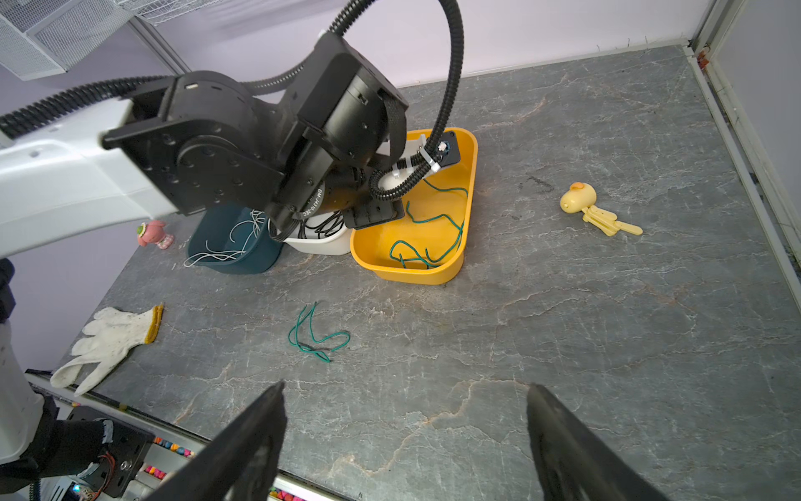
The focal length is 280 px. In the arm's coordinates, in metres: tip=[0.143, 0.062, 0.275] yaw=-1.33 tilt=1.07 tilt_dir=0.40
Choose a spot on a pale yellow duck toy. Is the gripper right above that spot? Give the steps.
Pale yellow duck toy: pixel (580, 199)
Spot straight below the gripper: (471, 424)
Error right in the image ≈ 0.174 m
Error up in the image ≈ 0.230 m
Image right, in the arm's axes = (cos(yaw), sin(yaw)) = (cos(-1.33), sin(-1.33)) = (0.238, -0.971)
Image up, in the arm's axes = (-sin(yaw), cos(yaw)) = (0.971, 0.238)
Move = error right * image right + error up * image up = 0.174 * (0.238, -0.971) + 0.230 * (0.971, 0.238) = (0.265, -0.114) m
Target = tip + move = (0.143, 0.062) + (0.265, -0.114) = (0.408, -0.052) m
Length of the move = sqrt(0.265^2 + (-0.114)^2) = 0.288 m
Lined up (within 0.02 m)? 0.288 >= 0.02, so no
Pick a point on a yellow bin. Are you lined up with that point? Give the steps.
Yellow bin: pixel (432, 235)
Spot straight below the gripper: (471, 424)
Error right in the image ≈ -0.027 m
Error up in the image ≈ 0.235 m
Image right, in the arm's axes = (cos(yaw), sin(yaw)) = (cos(-1.33), sin(-1.33)) = (0.238, -0.971)
Image up, in the arm's axes = (-sin(yaw), cos(yaw)) = (0.971, 0.238)
Move = error right * image right + error up * image up = -0.027 * (0.238, -0.971) + 0.235 * (0.971, 0.238) = (0.222, 0.082) m
Target = tip + move = (0.143, 0.062) + (0.222, 0.082) = (0.365, 0.144) m
Length of the move = sqrt(0.222^2 + 0.082^2) = 0.237 m
Lined up (within 0.02 m)? 0.237 >= 0.02, so no
